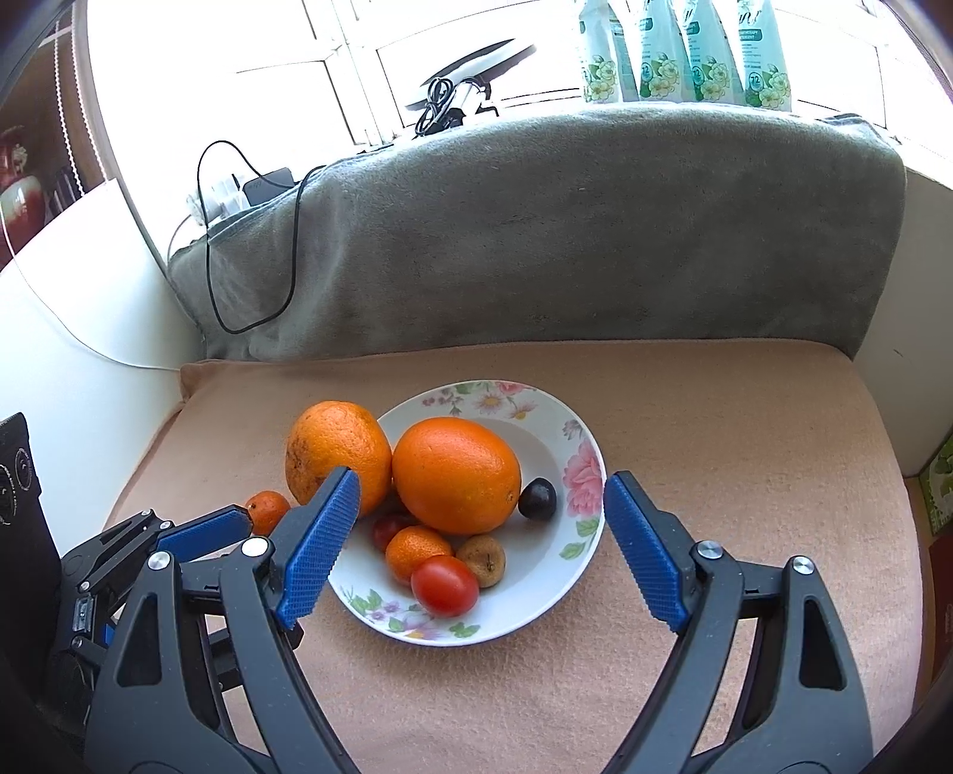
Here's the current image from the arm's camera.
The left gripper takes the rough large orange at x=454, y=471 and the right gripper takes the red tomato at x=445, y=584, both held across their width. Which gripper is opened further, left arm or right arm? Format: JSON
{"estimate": "left arm"}
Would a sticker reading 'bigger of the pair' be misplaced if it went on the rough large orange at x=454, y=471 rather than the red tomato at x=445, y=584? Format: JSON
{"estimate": "no"}
